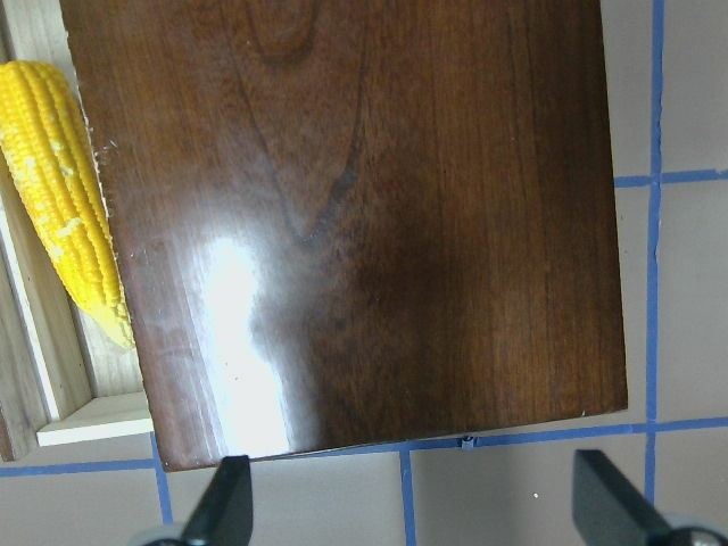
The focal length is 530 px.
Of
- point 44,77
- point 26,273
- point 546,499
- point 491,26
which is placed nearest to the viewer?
point 491,26

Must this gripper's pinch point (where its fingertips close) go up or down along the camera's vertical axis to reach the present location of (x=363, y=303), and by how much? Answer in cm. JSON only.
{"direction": "up", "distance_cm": 4.3}

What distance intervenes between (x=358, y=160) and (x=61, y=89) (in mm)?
191

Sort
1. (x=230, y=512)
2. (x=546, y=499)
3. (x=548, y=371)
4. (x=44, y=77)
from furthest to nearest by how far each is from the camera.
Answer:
(x=546, y=499) > (x=44, y=77) > (x=548, y=371) > (x=230, y=512)

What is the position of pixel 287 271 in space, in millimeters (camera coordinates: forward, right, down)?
(272, -41, -2)

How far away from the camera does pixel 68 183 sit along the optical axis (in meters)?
0.31

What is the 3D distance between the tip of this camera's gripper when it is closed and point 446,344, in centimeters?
12.3

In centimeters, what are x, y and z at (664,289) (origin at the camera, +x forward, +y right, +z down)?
(49.2, 27.8, 1.3)

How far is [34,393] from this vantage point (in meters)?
0.33

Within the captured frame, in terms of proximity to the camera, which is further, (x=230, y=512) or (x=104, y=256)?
(x=104, y=256)

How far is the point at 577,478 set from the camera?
142 millimetres

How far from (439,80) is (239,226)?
0.12 metres

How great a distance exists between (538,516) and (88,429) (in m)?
0.42

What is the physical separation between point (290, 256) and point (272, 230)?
0.02m

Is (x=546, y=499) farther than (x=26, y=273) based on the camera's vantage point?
Yes

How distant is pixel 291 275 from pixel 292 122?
77 millimetres

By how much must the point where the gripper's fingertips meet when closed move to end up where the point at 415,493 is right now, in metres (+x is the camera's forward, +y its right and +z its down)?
(0.362, 0.036, 0.159)

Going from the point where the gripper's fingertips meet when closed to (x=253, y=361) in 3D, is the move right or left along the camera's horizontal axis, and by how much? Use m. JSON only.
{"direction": "left", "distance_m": 0.073}

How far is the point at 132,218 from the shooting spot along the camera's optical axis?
0.27 meters

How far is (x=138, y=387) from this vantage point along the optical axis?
14.67 inches

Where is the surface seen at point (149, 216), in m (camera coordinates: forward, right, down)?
(0.268, -0.110, -0.030)

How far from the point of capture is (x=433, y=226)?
0.879ft

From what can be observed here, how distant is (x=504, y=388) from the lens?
280mm

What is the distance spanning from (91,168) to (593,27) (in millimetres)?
288

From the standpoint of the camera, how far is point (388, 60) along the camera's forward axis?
0.838 feet

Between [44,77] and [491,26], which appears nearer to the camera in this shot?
[491,26]

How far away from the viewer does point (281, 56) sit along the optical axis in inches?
10.05
